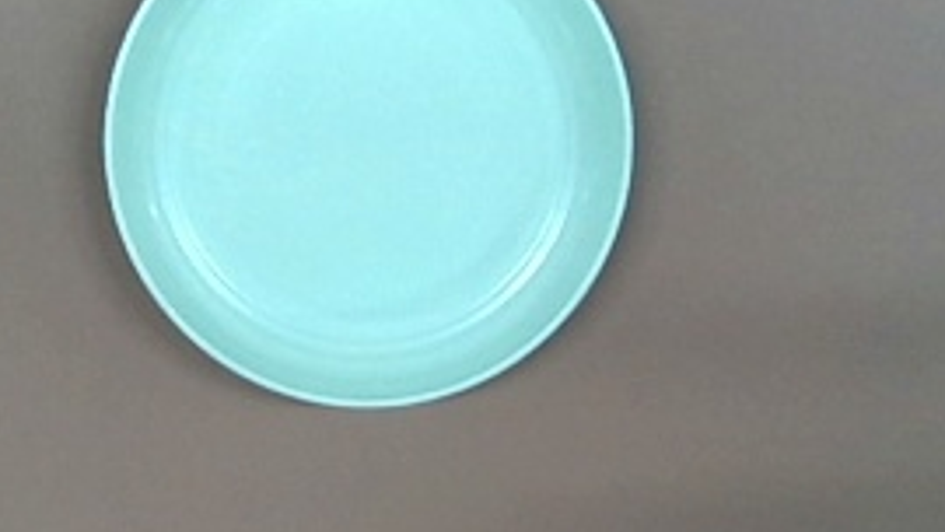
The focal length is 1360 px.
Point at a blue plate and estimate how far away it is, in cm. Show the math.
Pixel: (369, 89)
Opposite edges: (106, 140), (631, 140)
Size in pixels = 631 - 106 = 525 px
Physical size ≈ 19.7 cm
Depth = focal length × physical size / size in pixels = 1360 × 19.7 / 525 = 51.0 cm
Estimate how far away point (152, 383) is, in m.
0.556
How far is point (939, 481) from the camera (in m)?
0.574
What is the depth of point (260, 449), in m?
0.565
